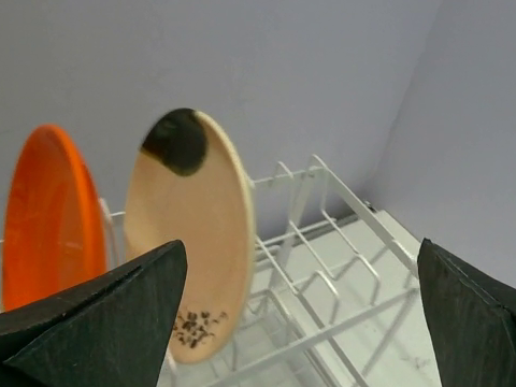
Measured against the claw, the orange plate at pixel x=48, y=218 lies left.
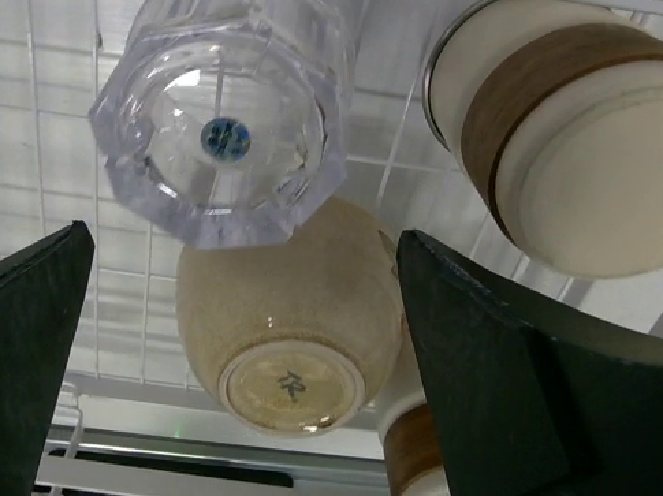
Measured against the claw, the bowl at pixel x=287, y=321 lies right.
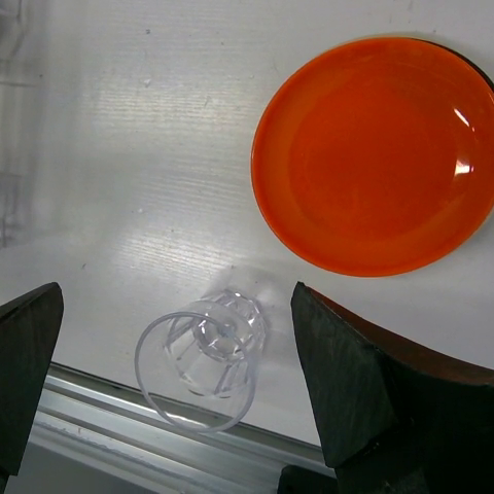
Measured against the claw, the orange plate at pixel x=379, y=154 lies right.
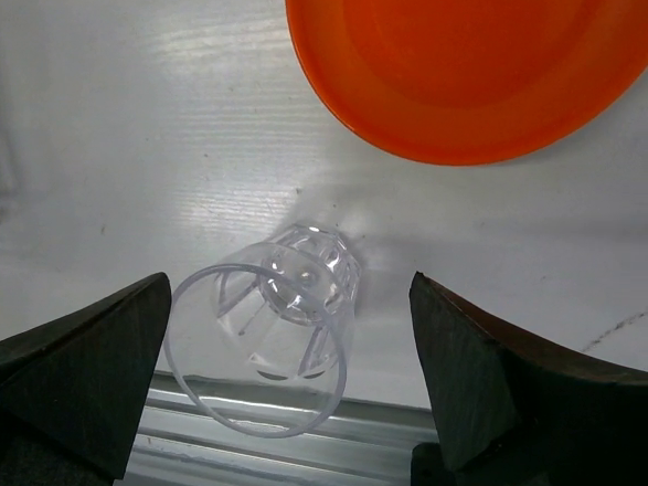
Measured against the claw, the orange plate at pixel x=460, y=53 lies right.
